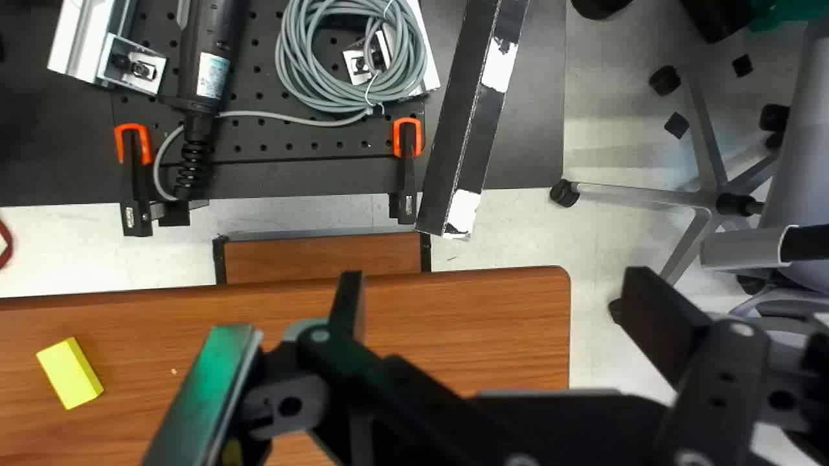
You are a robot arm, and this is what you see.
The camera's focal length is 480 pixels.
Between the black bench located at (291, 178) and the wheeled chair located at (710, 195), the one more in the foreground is the black bench.
